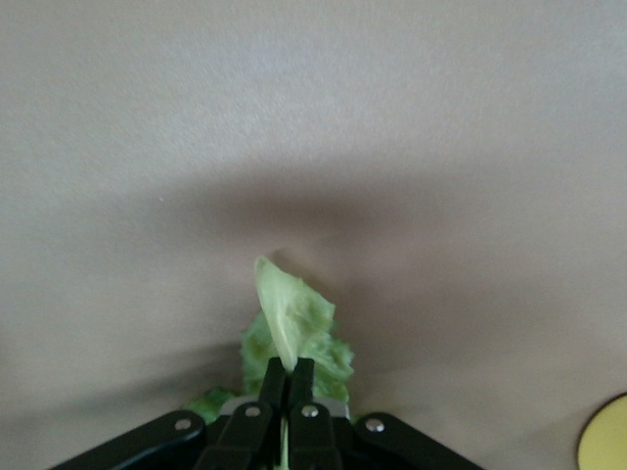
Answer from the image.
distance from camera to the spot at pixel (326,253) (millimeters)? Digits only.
165
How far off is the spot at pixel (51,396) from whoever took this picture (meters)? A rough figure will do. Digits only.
0.17
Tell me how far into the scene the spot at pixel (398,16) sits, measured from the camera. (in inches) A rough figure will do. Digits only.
6
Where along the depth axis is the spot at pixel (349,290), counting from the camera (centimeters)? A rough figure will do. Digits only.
17
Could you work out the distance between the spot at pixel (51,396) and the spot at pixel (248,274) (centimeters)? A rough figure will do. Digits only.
10
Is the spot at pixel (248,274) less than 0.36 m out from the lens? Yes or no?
Yes.
